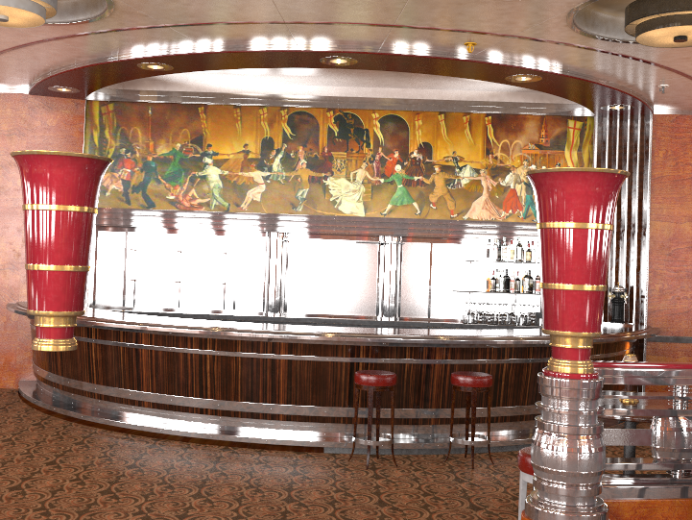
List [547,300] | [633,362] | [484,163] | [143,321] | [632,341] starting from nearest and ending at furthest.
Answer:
[547,300] < [633,362] < [143,321] < [632,341] < [484,163]

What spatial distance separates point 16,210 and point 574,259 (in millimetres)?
8491

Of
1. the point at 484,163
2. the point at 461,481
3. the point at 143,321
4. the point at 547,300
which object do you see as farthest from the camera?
the point at 484,163

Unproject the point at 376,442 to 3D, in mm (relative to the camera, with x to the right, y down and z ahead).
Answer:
(246, 1470, 6907)

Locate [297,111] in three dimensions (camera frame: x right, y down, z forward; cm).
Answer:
(-61, -184, 1046)

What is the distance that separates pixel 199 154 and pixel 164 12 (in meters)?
3.76

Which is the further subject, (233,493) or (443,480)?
(443,480)

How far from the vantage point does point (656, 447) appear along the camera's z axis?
3.67 metres

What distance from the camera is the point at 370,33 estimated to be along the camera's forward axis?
7201mm

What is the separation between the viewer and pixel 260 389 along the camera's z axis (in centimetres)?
758

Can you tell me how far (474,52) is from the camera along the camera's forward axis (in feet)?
25.4

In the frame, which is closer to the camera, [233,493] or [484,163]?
[233,493]

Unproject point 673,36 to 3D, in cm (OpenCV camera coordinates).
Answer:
(245, -168, 642)

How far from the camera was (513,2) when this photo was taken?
626cm

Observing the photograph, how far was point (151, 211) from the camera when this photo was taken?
10.4 meters

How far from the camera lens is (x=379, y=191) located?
34.3ft

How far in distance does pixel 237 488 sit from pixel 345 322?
4237mm

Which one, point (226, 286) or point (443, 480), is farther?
point (226, 286)

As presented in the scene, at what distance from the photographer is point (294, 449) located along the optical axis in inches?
304

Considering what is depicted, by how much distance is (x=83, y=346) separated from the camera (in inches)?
330

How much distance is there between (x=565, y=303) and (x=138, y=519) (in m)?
3.35

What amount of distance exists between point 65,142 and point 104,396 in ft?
11.8

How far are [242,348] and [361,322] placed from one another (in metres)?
2.85
